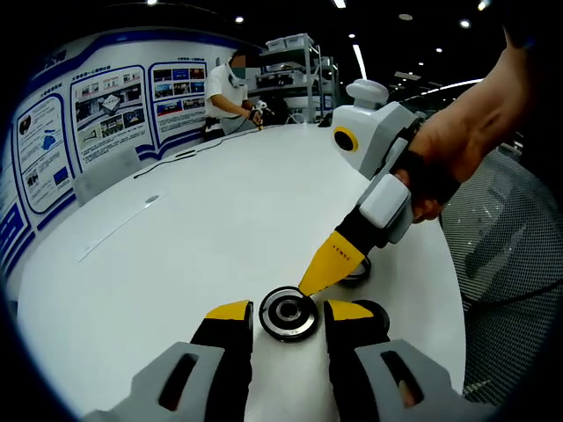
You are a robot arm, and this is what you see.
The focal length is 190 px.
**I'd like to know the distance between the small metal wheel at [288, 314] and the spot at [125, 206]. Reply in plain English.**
Looks like 530 millimetres.

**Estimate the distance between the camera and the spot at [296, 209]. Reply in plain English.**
Approximately 291 millimetres.

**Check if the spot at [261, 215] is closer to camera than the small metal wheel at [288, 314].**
No

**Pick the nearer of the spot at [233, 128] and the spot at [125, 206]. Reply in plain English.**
That would be the spot at [125, 206].

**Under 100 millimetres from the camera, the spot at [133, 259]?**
No

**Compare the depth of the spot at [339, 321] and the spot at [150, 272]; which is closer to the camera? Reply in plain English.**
Should be the spot at [339, 321].

